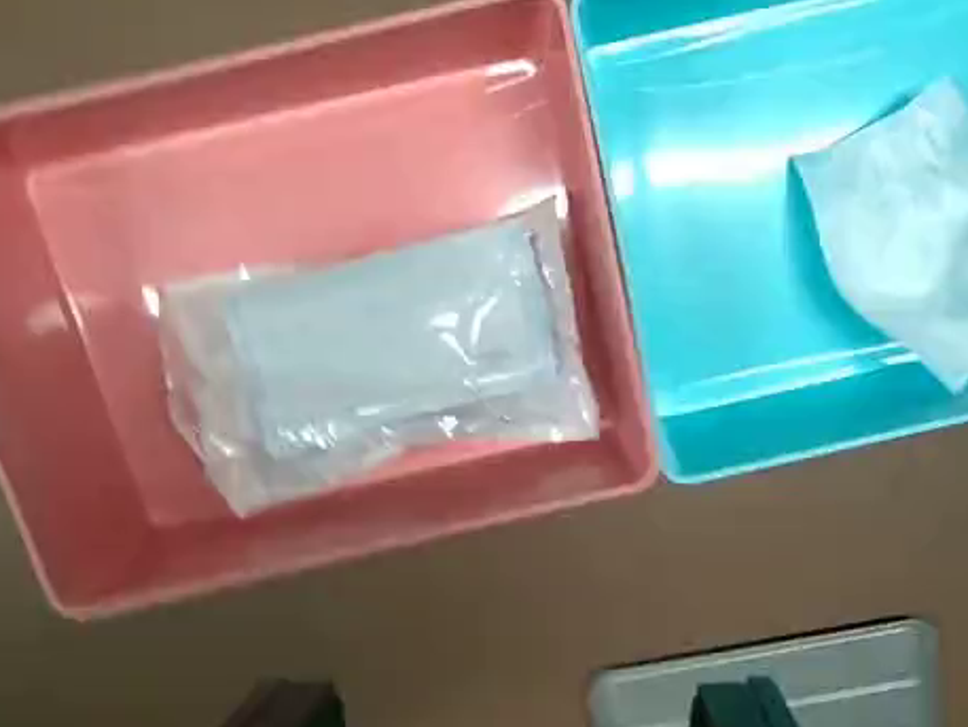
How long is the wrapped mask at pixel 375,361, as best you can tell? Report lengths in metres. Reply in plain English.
0.254 meters.

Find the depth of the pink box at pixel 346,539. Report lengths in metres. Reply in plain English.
Looks like 0.435 meters.

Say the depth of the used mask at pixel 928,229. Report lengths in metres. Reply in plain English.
Roughly 0.473 meters.

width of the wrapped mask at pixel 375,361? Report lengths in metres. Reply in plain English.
That'd be about 0.116 meters.

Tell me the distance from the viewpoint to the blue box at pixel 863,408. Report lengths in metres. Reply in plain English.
Maybe 0.467 meters.

